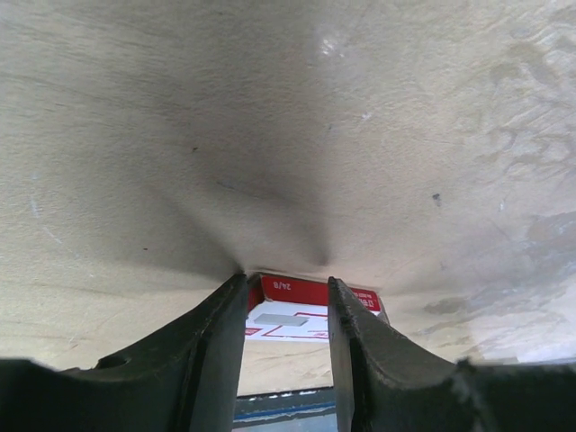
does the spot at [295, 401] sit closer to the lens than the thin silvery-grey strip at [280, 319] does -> No.
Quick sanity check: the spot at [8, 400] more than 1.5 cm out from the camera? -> Yes.
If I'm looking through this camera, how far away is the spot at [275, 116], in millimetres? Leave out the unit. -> 87
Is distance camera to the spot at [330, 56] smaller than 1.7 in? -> No.
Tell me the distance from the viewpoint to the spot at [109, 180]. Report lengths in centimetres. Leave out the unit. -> 9.4
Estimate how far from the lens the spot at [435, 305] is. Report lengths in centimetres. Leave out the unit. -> 22.4
